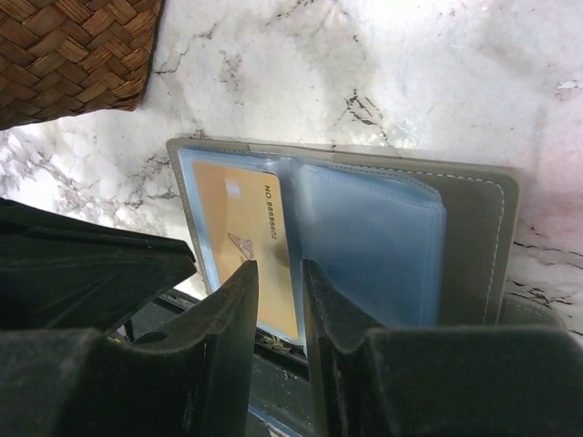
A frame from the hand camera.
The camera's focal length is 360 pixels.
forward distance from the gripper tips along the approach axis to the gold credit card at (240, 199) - 2.8 centimetres.
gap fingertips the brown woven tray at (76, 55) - 12.2 centimetres.
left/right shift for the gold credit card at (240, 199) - 1.7 centimetres to the left.
